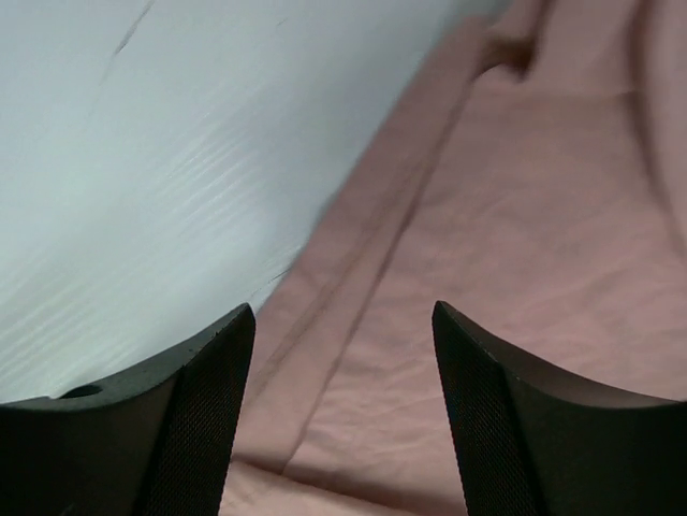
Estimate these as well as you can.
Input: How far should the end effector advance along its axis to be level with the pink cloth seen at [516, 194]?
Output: 6.3 cm
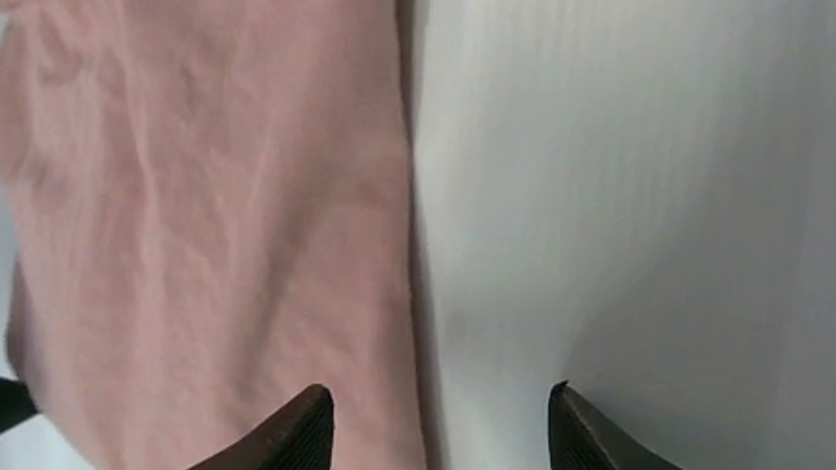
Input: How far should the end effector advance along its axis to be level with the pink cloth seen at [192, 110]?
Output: 8.0 cm
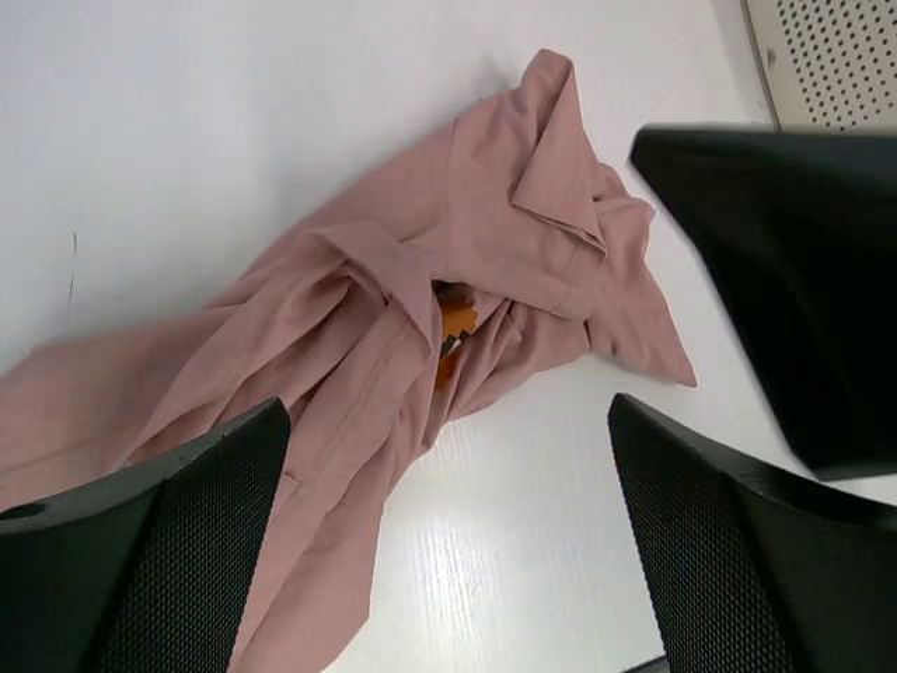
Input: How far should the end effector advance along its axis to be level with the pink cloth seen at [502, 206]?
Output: 23.3 cm
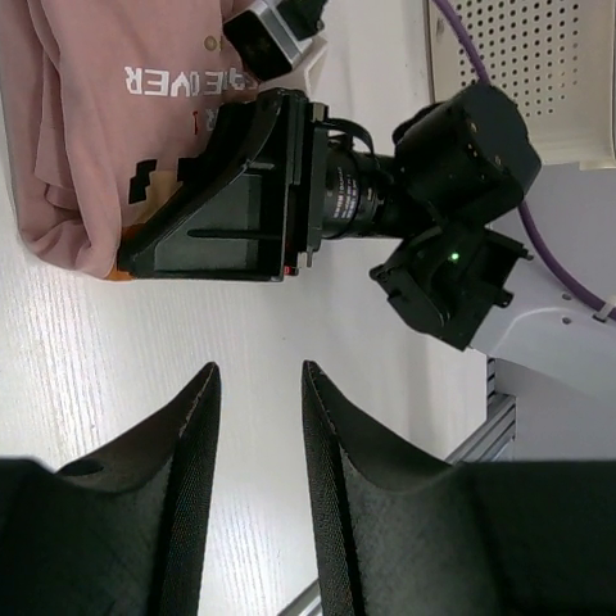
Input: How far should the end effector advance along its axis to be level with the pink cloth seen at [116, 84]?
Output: 15.9 cm
